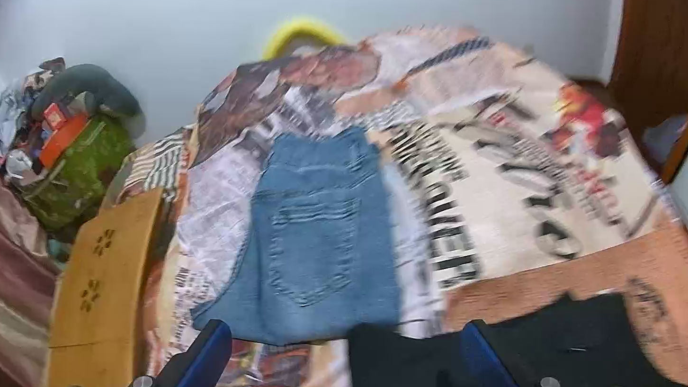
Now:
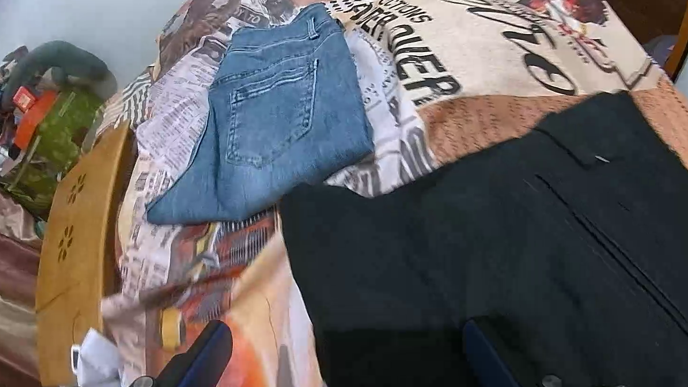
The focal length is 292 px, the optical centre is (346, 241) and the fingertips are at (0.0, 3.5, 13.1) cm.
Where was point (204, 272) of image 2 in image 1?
[248, 385]
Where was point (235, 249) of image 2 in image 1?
[277, 370]
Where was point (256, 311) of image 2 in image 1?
out of view
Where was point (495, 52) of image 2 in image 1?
[515, 225]
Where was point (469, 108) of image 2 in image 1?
[485, 288]
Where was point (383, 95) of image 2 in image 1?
[412, 255]
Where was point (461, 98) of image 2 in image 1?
[479, 281]
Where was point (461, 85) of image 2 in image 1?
[481, 268]
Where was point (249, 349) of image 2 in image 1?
out of view
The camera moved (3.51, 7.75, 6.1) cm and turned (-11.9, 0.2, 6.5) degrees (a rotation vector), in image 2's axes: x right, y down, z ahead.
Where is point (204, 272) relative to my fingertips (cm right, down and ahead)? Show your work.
Same point in image 1: (248, 385)
Lens distortion: noticeable, but triangulation still works here
Corrected for the turn = (248, 385) rotated by (11.9, -0.2, -6.5) degrees = (267, 325)
Shift in x = 267 - 204 = 63 px
Pixels from centre = 267 - 346 = -79 px
Depth = (focal length * move right - pixels from centre * move ahead) / shift = (292 * 3.51 - (-79) * 6.1) / 63 = (1024.92 - (-481.9)) / 63 = 1506.82 / 63 = 23.9 cm
Right of the camera: about -12.8 cm
Down from the camera: about 2.7 cm
Offset = (right, down, depth) - fingertips = (-12.8, 2.7, 23.9) - (0.0, 3.5, 13.1) = (-12.8, -0.8, 10.8) cm
Is that point where the fingertips would close? no
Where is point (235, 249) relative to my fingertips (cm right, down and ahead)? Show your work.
Same point in image 1: (277, 370)
Lens distortion: too large to triangulate
Depth: about 24.8 cm
Right of the camera: about -9.9 cm
Down from the camera: about 0.7 cm
Offset = (right, down, depth) - fingertips = (-9.9, 0.7, 24.8) - (0.0, 3.5, 13.1) = (-9.9, -2.8, 11.7) cm
Is that point where the fingertips would close? no
